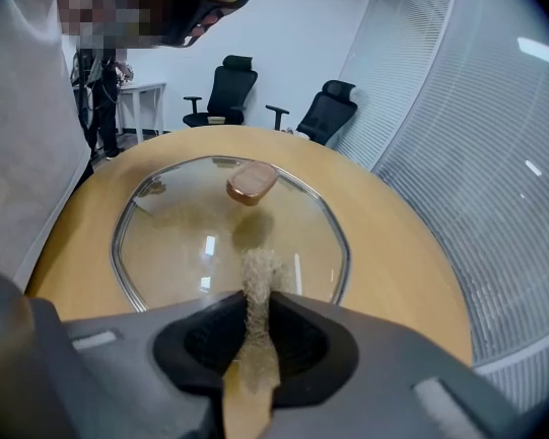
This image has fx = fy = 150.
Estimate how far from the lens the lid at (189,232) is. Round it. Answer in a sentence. I'd say 16cm.
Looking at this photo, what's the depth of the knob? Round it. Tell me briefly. Close to 14cm.
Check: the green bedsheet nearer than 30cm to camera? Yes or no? I can't find the green bedsheet in this picture.
